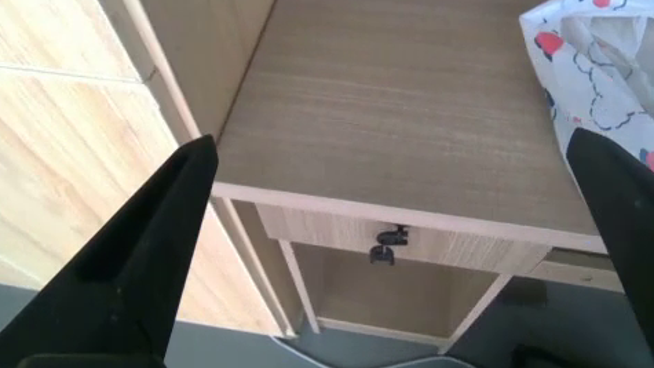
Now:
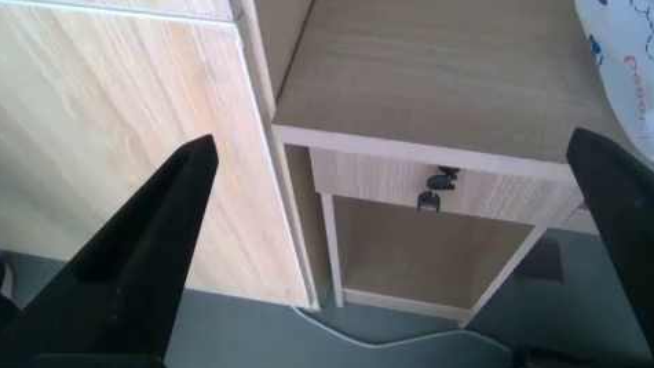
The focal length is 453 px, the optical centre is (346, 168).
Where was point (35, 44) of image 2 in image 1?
out of view
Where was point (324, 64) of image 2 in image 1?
[267, 109]
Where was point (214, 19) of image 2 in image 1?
[121, 80]
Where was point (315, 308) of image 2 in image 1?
[291, 335]
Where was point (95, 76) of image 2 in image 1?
[12, 130]
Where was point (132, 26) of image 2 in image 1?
[37, 85]
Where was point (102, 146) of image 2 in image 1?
[37, 194]
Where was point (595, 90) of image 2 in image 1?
[558, 137]
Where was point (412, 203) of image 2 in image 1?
[367, 253]
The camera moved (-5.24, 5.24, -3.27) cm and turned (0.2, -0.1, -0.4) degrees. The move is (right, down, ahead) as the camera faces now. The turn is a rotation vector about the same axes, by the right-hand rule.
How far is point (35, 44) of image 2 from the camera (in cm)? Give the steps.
In image 1: out of view, so can't triangulate
Depth ≈ 39.7 cm
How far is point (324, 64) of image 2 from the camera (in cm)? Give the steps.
In image 1: (267, 109)
Lens distortion: small
With the camera's turn undone = (267, 109) rotated by (-0.2, 0.1, 0.4) degrees = (268, 110)
Disparity in x = 268 − 324 = -56 px
Pixels from centre = 268 − 346 = -78 px
Depth = (focal length × move right − pixels from centre × move ahead) ÷ disparity = (453 × (-5.24) − (-78) × (-3.27)) ÷ (-56) = (-2373.72 − 255.06) ÷ (-56) = -2628.78 ÷ (-56) = 46.9 cm
